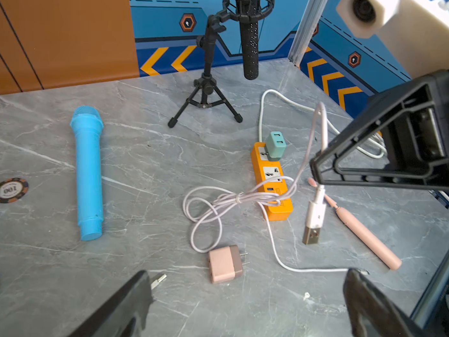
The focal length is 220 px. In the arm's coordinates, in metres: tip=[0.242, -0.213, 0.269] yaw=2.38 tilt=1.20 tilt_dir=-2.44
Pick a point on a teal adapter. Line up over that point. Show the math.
Teal adapter: pixel (275, 145)
Where the gripper would land: (195, 332)
Gap right in the picture: about 0.105 m
Gap up in the picture: about 0.270 m
Picture right, in the arm's axes = (cos(yaw), sin(yaw)) = (cos(2.38), sin(2.38)) = (-0.724, 0.690)
Picture up, in the arm's axes = (-sin(yaw), cos(yaw)) = (-0.690, -0.724)
Move = gap right * picture right + gap up * picture up = 0.105 * (-0.724, 0.690) + 0.270 * (-0.690, -0.724) = (-0.262, -0.123) m
New position = tip + move = (0.242, -0.213) + (-0.262, -0.123) = (-0.020, -0.336) m
Length of the move = sqrt((-0.262)^2 + (-0.123)^2) = 0.289 m
Lined up to begin with (within 0.02 m)? 0.289 >= 0.02, so no
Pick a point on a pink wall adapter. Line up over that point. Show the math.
Pink wall adapter: pixel (225, 265)
Where the gripper would land: (195, 332)
Gap right in the picture: about 0.030 m
Gap up in the picture: about 0.071 m
Picture right, in the arm's axes = (cos(yaw), sin(yaw)) = (cos(2.38), sin(2.38)) = (-0.724, 0.690)
Picture up, in the arm's axes = (-sin(yaw), cos(yaw)) = (-0.690, -0.724)
Move = gap right * picture right + gap up * picture up = 0.030 * (-0.724, 0.690) + 0.071 * (-0.690, -0.724) = (-0.071, -0.031) m
New position = tip + move = (0.242, -0.213) + (-0.071, -0.031) = (0.171, -0.244) m
Length of the move = sqrt((-0.071)^2 + (-0.031)^2) = 0.077 m
Lined up to begin with (within 0.02 m)? 0.077 >= 0.02, so no
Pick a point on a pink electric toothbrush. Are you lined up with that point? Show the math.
Pink electric toothbrush: pixel (363, 236)
Where the gripper would land: (195, 332)
Gap right in the picture: about 0.297 m
Gap up in the picture: about 0.141 m
Picture right, in the arm's axes = (cos(yaw), sin(yaw)) = (cos(2.38), sin(2.38)) = (-0.724, 0.690)
Picture up, in the arm's axes = (-sin(yaw), cos(yaw)) = (-0.690, -0.724)
Move = gap right * picture right + gap up * picture up = 0.297 * (-0.724, 0.690) + 0.141 * (-0.690, -0.724) = (-0.312, 0.103) m
New position = tip + move = (0.242, -0.213) + (-0.312, 0.103) = (-0.070, -0.110) m
Length of the move = sqrt((-0.312)^2 + 0.103^2) = 0.329 m
Lined up (within 0.02 m)? 0.329 >= 0.02, so no
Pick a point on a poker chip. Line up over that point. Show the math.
Poker chip: pixel (12, 190)
Where the gripper would land: (195, 332)
Gap right in the picture: about -0.296 m
Gap up in the picture: about 0.155 m
Picture right, in the arm's axes = (cos(yaw), sin(yaw)) = (cos(2.38), sin(2.38)) = (-0.724, 0.690)
Picture up, in the arm's axes = (-sin(yaw), cos(yaw)) = (-0.690, -0.724)
Move = gap right * picture right + gap up * picture up = -0.296 * (-0.724, 0.690) + 0.155 * (-0.690, -0.724) = (0.107, -0.316) m
New position = tip + move = (0.242, -0.213) + (0.107, -0.316) = (0.349, -0.529) m
Length of the move = sqrt(0.107^2 + (-0.316)^2) = 0.334 m
Lined up to begin with (within 0.02 m)? 0.334 >= 0.02, so no
